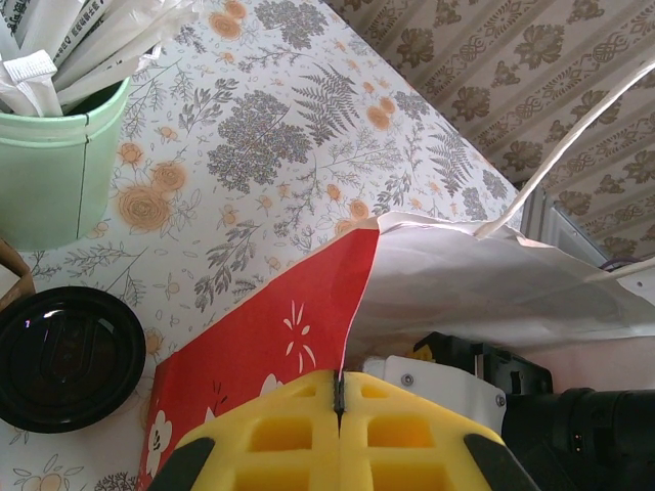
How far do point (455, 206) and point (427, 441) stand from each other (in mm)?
570

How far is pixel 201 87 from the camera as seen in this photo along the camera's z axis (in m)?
0.44

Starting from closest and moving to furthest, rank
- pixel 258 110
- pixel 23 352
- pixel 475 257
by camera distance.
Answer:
pixel 475 257, pixel 23 352, pixel 258 110

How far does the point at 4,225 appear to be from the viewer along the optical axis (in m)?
0.26

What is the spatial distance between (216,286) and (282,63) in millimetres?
326

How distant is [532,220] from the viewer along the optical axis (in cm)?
70.6

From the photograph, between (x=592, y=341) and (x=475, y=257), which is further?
(x=592, y=341)

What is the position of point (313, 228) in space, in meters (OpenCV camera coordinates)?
(-0.019, -0.019, 0.443)

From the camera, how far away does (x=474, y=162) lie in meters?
0.68

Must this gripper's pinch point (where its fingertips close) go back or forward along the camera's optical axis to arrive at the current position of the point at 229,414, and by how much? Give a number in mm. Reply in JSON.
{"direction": "back", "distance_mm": 22}

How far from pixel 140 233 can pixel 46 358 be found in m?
0.12

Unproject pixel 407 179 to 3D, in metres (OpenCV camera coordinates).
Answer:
(0.109, -0.095, 0.566)

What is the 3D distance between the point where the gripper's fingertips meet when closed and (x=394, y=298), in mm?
134

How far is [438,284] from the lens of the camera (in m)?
0.21

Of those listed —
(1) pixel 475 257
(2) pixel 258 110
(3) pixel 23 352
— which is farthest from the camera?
(2) pixel 258 110

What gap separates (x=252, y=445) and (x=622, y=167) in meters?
0.82

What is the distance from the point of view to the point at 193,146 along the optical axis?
404 millimetres

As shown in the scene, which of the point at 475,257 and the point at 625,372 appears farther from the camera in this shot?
the point at 625,372

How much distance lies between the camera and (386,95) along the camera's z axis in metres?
0.62

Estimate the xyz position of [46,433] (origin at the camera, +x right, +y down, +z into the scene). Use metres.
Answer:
(-0.173, 0.114, 0.241)

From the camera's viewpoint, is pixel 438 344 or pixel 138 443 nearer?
pixel 438 344

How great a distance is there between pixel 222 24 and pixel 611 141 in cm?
63.7

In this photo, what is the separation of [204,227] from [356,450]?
34.2 cm

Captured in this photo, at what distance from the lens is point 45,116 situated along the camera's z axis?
0.616 ft

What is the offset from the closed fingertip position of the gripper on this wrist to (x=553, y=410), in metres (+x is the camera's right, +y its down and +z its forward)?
(0.100, 0.041, 0.087)

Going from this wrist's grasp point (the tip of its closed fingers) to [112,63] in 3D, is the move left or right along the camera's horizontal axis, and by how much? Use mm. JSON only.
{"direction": "left", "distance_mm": 118}

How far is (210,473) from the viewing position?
0.182 ft
